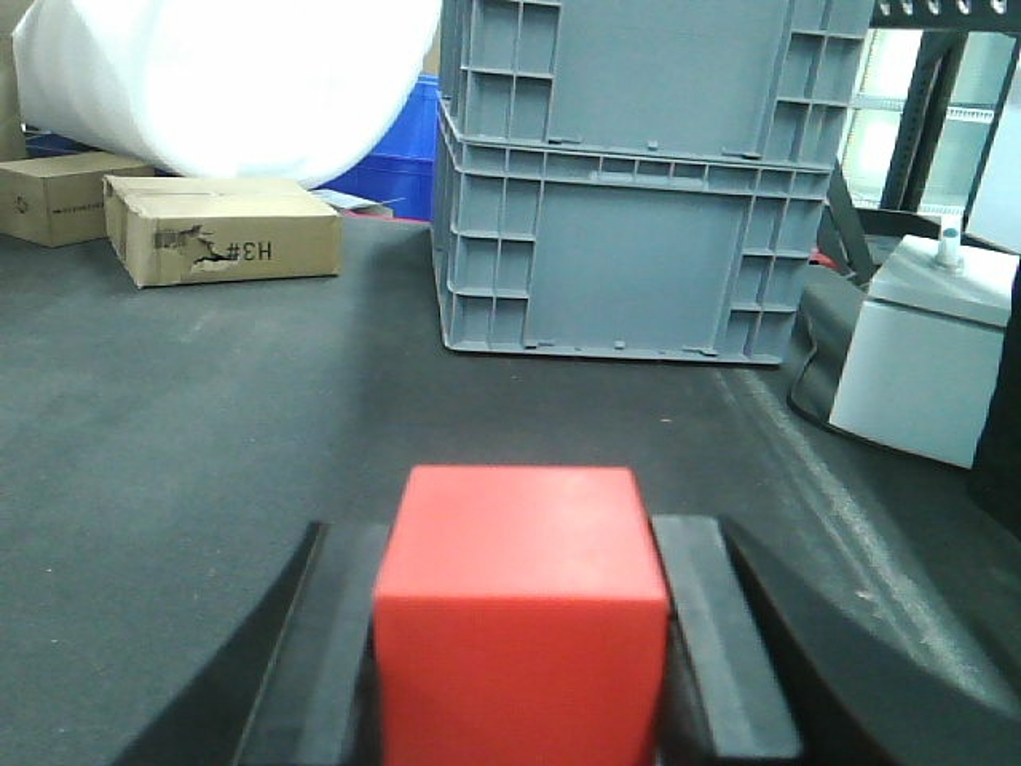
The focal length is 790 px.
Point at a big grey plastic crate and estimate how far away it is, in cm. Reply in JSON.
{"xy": [638, 177], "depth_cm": 79.8}
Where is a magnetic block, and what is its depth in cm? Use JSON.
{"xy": [522, 640], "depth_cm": 8.8}
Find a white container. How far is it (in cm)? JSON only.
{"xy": [926, 353], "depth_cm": 69.0}
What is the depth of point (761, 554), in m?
0.100
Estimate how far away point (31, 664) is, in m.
0.414
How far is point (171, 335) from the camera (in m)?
0.827
